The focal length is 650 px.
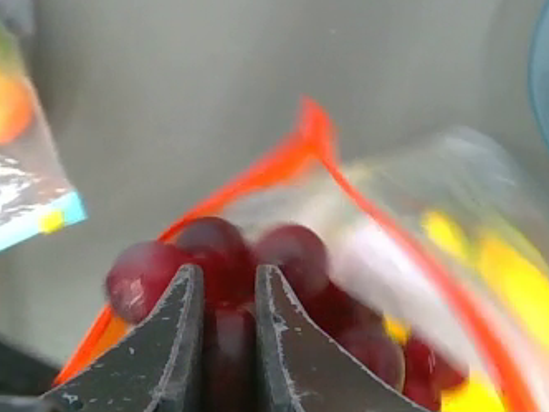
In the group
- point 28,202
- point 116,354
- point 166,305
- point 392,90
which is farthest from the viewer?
point 392,90

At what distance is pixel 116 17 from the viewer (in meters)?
0.447

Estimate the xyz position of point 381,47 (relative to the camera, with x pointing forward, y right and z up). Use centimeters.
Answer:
(39.1, 6.4, 9.6)

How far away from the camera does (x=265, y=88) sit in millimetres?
409

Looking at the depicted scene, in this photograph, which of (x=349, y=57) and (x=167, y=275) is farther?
(x=349, y=57)

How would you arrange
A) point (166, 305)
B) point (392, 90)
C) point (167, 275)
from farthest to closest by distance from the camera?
point (392, 90) → point (167, 275) → point (166, 305)

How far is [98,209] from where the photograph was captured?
17.02 inches

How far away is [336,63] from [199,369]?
31.9 cm

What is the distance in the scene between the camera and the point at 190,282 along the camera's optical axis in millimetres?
129

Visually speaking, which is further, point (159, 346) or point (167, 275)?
point (167, 275)

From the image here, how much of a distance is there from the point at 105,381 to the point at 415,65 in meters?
0.336

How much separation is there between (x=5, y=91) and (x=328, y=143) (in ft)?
0.662

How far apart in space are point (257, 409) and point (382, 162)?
27.3cm

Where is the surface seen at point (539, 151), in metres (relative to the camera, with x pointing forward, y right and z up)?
(0.359, 0.145, 0.030)

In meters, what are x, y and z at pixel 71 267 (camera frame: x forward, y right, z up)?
(0.432, -0.136, -0.041)

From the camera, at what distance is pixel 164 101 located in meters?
0.428

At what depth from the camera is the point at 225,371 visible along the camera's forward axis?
11.9 cm

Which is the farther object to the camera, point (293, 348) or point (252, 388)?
point (252, 388)

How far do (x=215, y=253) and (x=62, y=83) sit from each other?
1.124 ft

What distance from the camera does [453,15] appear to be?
15.00 inches

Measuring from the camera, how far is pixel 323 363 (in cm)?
9.0

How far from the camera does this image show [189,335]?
0.101 m

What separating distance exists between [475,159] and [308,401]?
30.8cm
